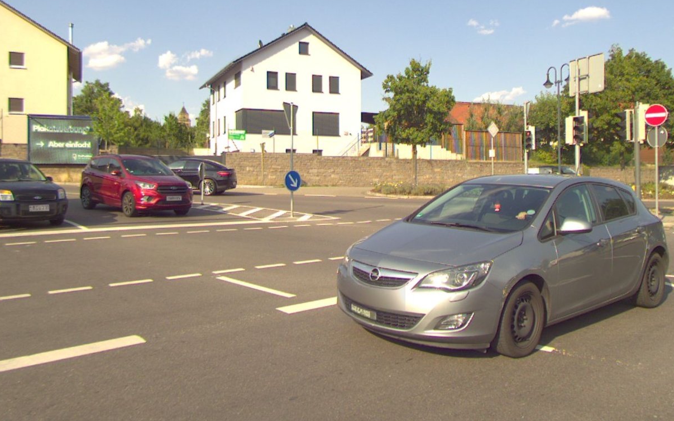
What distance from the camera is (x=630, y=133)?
16923 millimetres

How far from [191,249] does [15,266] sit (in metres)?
2.73

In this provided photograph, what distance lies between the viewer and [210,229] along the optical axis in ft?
40.8

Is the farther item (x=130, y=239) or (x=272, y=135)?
(x=272, y=135)

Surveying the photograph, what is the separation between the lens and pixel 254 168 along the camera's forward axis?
3651 cm

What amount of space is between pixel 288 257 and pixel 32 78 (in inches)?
1306

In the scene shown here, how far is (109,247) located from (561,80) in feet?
84.4

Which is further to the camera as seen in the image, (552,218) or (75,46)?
(75,46)

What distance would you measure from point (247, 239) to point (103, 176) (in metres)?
7.25

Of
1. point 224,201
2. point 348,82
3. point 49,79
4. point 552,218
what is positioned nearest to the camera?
point 552,218

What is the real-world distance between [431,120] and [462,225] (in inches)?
934

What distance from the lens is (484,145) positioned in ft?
155

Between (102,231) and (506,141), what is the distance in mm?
42280

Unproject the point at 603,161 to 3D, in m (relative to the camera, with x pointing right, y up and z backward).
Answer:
(25.24, 4.52, -52.76)

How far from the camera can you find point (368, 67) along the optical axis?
44.5 m

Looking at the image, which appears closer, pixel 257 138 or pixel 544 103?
pixel 257 138

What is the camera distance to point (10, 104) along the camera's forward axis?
113ft

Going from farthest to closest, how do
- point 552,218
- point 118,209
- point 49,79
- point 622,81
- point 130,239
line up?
1. point 49,79
2. point 622,81
3. point 118,209
4. point 130,239
5. point 552,218

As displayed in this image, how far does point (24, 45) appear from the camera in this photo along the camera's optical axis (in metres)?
34.5

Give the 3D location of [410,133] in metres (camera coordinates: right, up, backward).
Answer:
(3.75, 3.76, -28.11)

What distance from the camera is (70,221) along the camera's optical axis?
43.1ft

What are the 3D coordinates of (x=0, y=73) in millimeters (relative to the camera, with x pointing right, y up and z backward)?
(-21224, 8309, -34069)

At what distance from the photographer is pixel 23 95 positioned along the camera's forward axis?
34662 mm
